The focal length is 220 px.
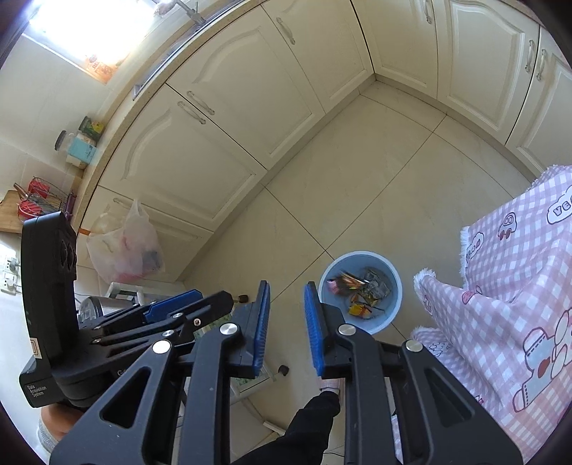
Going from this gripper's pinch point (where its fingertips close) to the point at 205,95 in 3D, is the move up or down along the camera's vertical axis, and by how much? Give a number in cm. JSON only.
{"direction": "up", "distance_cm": 50.3}

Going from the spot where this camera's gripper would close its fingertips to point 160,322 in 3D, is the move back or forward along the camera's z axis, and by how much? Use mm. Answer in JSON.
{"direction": "back", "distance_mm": 21}

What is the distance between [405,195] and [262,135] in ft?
2.17

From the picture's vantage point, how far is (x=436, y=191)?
752mm

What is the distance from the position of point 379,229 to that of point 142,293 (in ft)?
2.91

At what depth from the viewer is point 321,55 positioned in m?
0.72

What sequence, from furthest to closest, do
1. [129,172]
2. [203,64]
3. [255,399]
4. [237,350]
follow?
[255,399], [129,172], [203,64], [237,350]

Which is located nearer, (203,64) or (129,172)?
(203,64)

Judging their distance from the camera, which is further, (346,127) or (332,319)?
(346,127)

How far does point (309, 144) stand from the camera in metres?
1.10

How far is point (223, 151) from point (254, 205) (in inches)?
15.13

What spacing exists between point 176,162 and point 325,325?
2.733ft

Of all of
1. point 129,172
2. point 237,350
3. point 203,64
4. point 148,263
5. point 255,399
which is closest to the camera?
point 237,350

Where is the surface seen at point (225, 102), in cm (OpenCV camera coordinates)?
(-21.9, -47.1, 67.9)

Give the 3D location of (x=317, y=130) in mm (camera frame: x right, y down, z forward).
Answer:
(165, -538, 1065)

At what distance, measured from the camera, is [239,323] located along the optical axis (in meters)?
0.09

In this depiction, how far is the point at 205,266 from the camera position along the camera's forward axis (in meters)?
1.21

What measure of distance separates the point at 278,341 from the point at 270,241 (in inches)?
18.56

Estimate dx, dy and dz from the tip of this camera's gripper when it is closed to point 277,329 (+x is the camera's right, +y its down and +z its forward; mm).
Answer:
(-36, 395, 790)

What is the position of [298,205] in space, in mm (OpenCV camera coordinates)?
(59, -126, 1035)

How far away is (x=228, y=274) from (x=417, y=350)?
1.13 m

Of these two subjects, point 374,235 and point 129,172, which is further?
point 374,235

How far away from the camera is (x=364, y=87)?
101.0 cm

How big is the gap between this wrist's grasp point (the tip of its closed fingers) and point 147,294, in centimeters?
65.8

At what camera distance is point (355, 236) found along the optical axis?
2.875 ft

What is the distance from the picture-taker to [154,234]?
0.80m

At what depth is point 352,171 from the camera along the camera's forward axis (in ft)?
3.13
